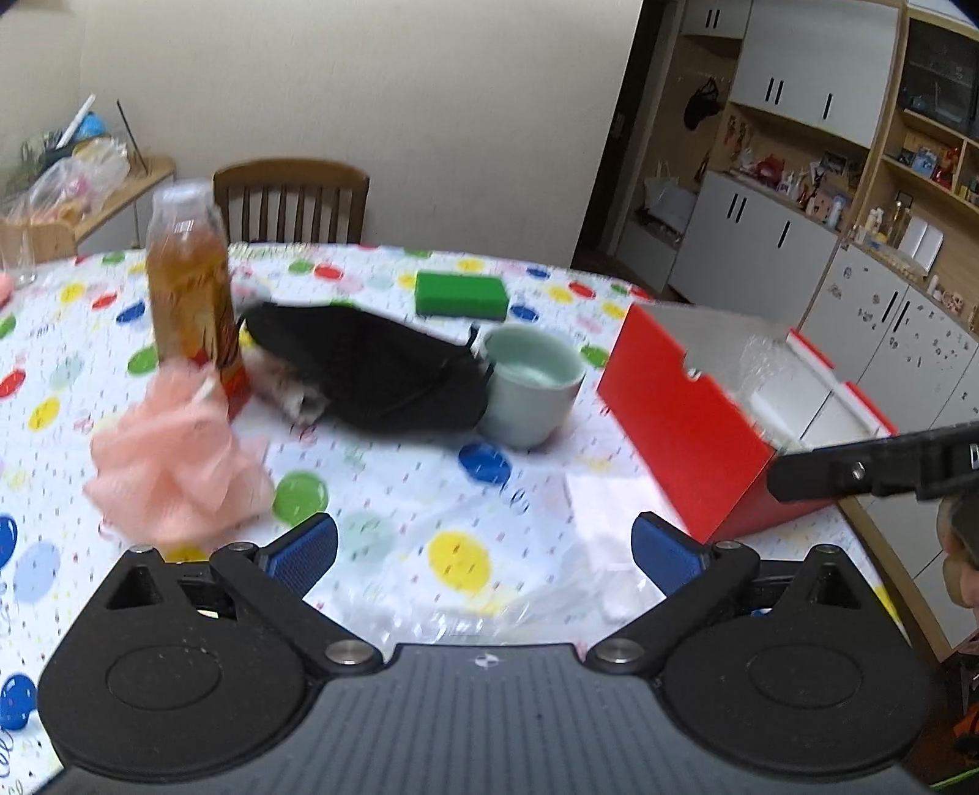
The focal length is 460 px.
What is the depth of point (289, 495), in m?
0.281
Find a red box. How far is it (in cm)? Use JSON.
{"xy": [692, 422], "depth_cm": 32.2}
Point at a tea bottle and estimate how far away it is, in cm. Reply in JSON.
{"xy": [190, 294], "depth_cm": 24.2}
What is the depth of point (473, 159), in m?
1.148
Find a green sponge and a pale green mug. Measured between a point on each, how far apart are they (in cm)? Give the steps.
Green sponge: pixel (461, 295), depth ≈ 49.4 cm
Pale green mug: pixel (530, 392), depth ≈ 31.4 cm
Offset across the image ≈ 12.6 cm
Depth offset = 49.4 - 31.4 = 18.0 cm
Total distance = √(offset across the image² + depth offset²) = √(12.6² + 18.0²) = 22.0 cm
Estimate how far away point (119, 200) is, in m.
0.631
